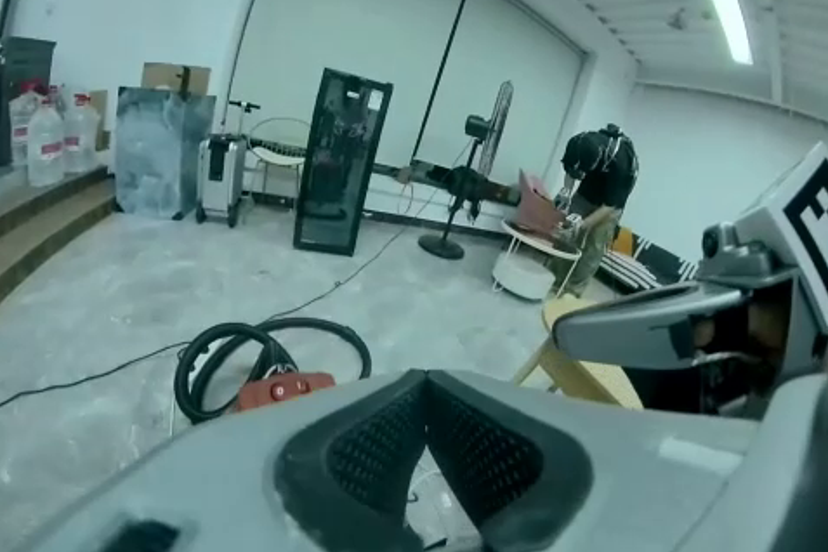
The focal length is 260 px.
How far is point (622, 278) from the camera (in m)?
2.545
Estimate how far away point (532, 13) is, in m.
2.280
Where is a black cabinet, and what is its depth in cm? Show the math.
Pixel: (335, 160)
Endpoints: (305, 156), (371, 172)
Span in the image = √((371 - 305)² + (172 - 156)²) = 68 px
Real span ≈ 39.3 cm
Depth = focal length · real span / span in the image = 260 · 39.3 / 68 = 150.3 cm
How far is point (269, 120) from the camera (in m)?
1.995
